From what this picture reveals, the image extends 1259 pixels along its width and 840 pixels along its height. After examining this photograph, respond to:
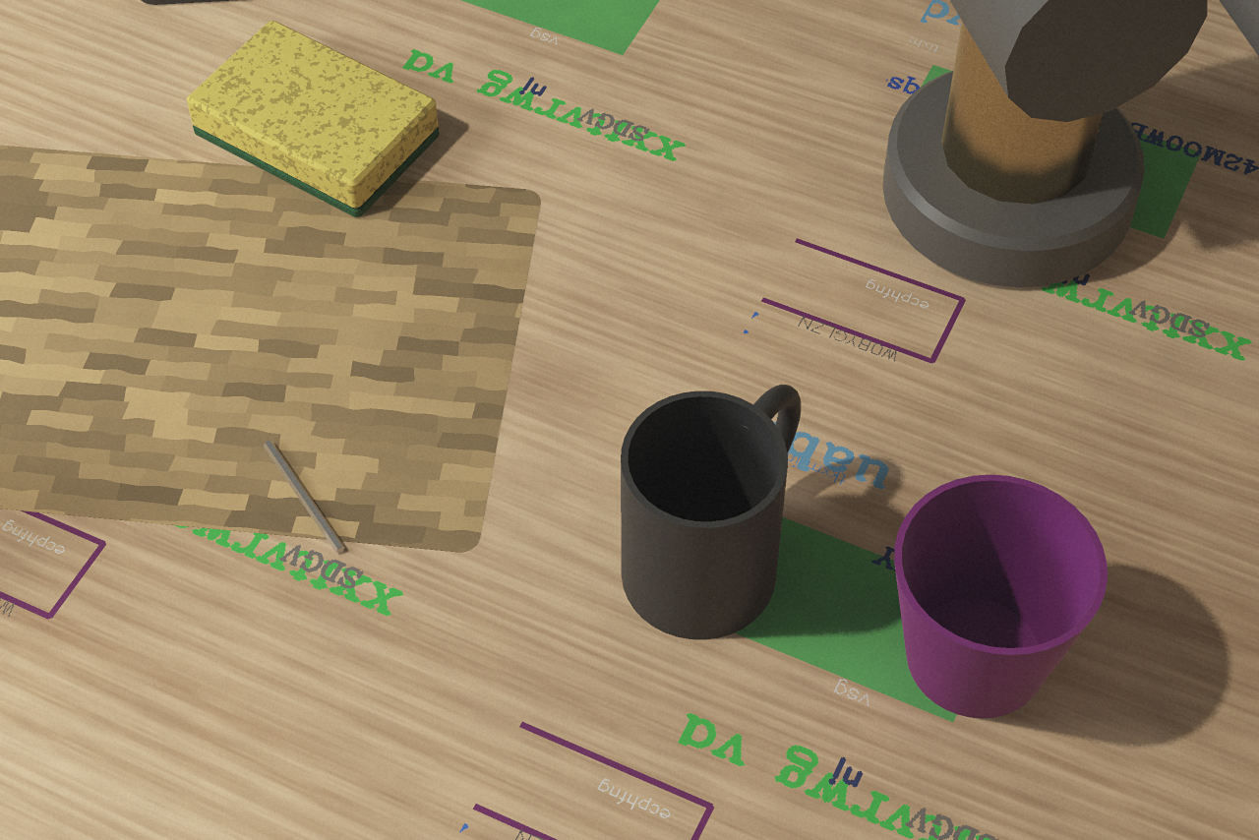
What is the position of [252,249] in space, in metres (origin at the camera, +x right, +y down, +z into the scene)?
(-0.186, -0.084, 1.057)

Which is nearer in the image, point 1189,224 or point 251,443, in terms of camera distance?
point 251,443

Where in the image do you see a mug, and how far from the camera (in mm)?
(704, 481), 944 mm

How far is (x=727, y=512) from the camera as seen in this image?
959mm

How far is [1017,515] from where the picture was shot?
895 mm

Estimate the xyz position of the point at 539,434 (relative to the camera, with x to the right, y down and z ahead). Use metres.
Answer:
(-0.042, 0.007, 0.991)

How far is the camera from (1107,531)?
96.0 centimetres

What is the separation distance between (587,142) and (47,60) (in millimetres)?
292

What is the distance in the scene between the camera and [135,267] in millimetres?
1050

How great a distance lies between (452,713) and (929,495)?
22.0 cm

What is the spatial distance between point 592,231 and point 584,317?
0.179 ft

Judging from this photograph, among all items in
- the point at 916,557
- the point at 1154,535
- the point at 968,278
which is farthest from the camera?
the point at 968,278

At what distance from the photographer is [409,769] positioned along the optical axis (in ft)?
2.922

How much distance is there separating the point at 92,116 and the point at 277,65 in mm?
102

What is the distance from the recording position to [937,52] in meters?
1.137

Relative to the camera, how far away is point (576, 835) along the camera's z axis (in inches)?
34.37

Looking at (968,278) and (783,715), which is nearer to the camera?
(783,715)

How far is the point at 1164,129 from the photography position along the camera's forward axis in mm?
1104
